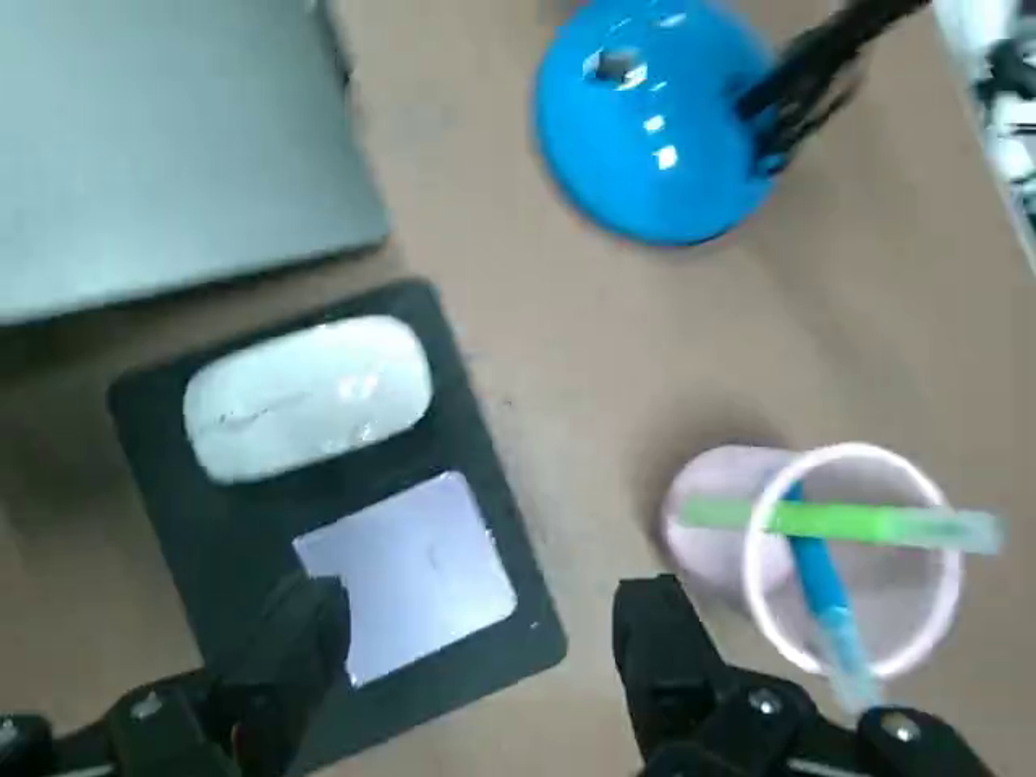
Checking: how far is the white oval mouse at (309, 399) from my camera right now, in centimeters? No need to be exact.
26
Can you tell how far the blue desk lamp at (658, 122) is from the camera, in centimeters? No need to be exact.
31
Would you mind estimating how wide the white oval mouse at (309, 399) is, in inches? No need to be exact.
2
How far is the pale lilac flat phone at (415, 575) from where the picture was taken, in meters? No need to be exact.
0.29
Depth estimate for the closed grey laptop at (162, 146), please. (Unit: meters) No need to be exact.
0.23
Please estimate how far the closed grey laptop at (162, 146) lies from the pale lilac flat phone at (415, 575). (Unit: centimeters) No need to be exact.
20
